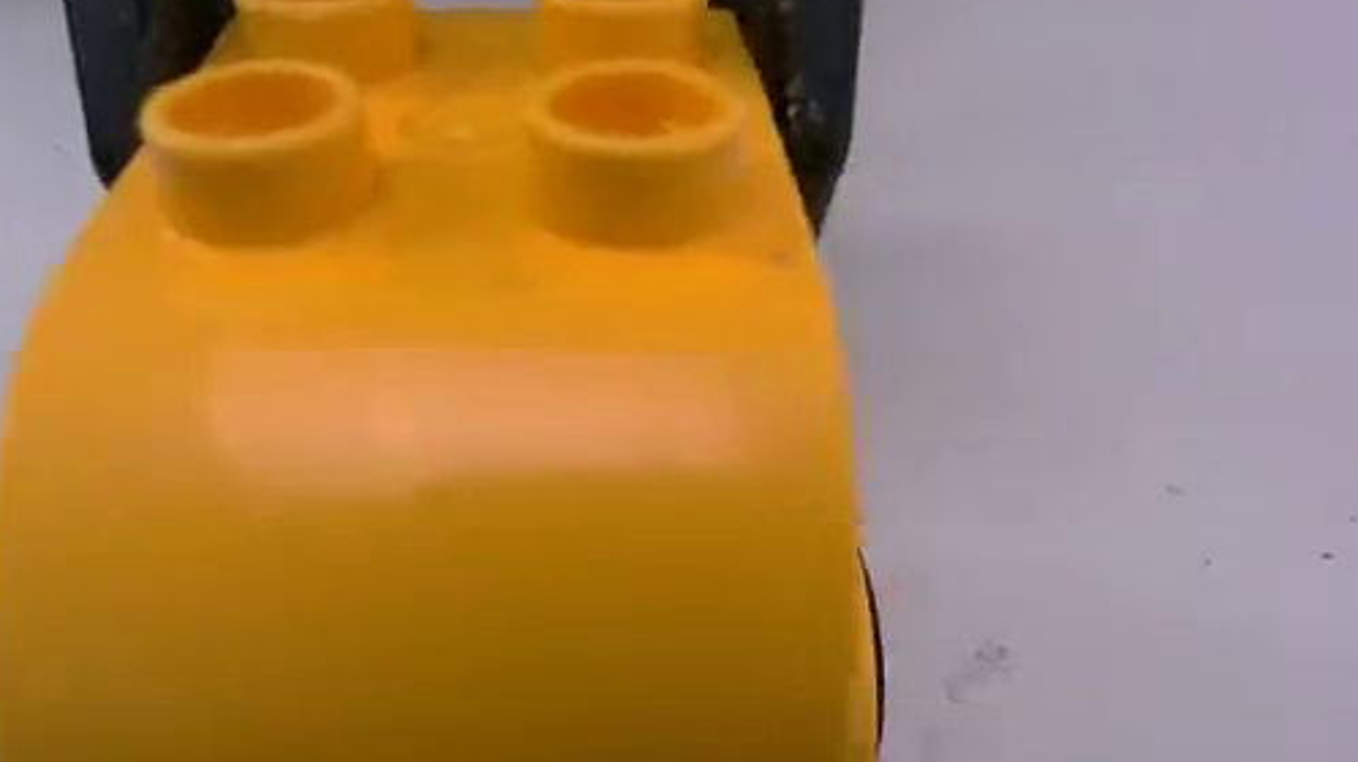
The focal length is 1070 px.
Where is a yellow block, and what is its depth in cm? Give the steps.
Pixel: (420, 559)
Edge pixels: (5, 433), (848, 440)
Size in pixels = sqrt((848 - 5)^2 + (440 - 433)^2) = 843 px
Physical size ≈ 3.2 cm
Depth = focal length * physical size / size in pixels = 1070 * 3.2 / 843 = 4.1 cm
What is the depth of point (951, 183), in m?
0.186
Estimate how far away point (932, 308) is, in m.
0.162
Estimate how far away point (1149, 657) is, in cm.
11.8
